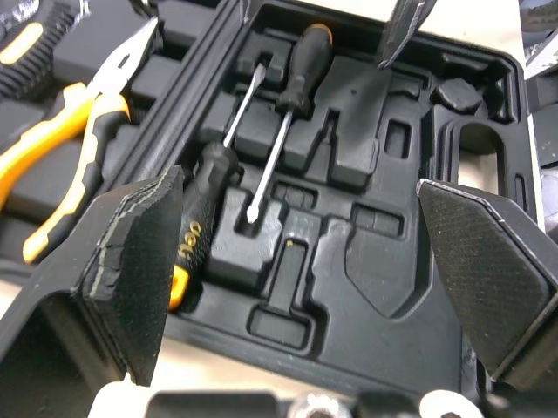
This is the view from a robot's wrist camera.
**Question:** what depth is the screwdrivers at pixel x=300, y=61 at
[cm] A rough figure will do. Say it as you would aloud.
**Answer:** Twenty-two centimetres.

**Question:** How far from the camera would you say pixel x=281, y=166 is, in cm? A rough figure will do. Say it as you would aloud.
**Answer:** Nineteen centimetres.

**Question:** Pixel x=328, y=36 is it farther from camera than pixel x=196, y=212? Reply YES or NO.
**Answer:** YES.

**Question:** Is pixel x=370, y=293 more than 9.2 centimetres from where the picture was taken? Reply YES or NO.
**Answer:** YES.

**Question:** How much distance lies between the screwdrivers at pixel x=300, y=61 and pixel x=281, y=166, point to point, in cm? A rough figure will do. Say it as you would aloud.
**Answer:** Seven centimetres.

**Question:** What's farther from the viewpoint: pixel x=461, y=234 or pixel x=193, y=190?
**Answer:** Pixel x=193, y=190.

